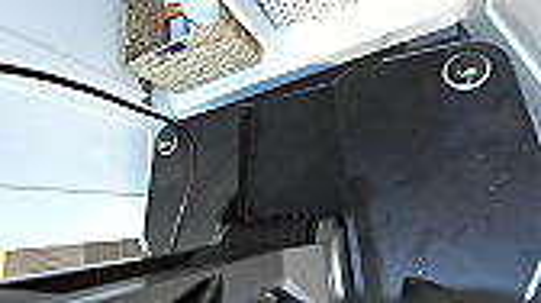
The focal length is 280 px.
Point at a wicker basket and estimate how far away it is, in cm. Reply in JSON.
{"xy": [220, 53], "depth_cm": 70.2}
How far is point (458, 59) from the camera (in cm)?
38.8
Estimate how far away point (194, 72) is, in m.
0.774
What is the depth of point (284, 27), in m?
0.755
